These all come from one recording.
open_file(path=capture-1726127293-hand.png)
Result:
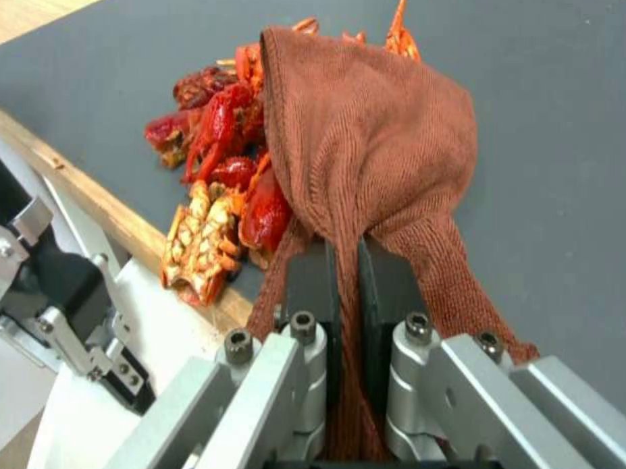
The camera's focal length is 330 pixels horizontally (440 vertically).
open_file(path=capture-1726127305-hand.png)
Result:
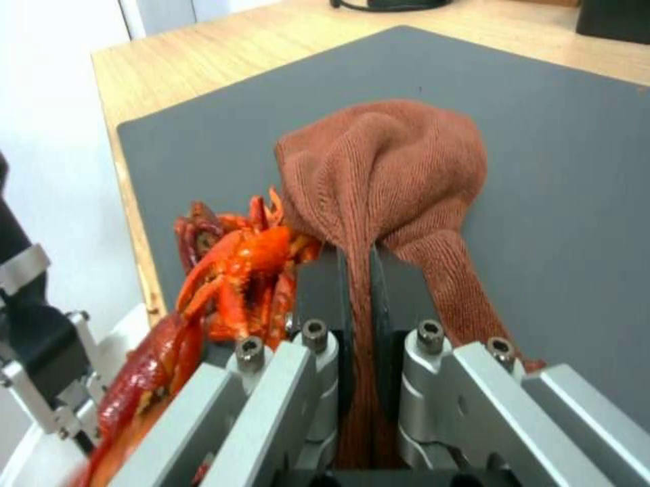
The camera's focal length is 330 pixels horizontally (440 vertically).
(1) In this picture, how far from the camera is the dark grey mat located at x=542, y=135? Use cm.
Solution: ~25.7 cm
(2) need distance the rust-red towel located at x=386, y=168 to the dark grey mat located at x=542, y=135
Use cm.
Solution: ~18.7 cm
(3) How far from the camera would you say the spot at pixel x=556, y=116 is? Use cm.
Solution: ~27.6 cm
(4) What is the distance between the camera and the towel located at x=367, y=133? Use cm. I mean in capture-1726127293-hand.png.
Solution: ~14.8 cm
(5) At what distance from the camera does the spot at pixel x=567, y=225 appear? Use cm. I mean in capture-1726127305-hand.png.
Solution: ~18.9 cm
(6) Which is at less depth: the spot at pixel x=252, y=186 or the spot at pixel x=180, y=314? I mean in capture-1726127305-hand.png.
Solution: The spot at pixel x=180, y=314
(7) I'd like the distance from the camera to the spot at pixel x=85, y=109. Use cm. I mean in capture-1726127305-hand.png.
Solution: ~64.2 cm
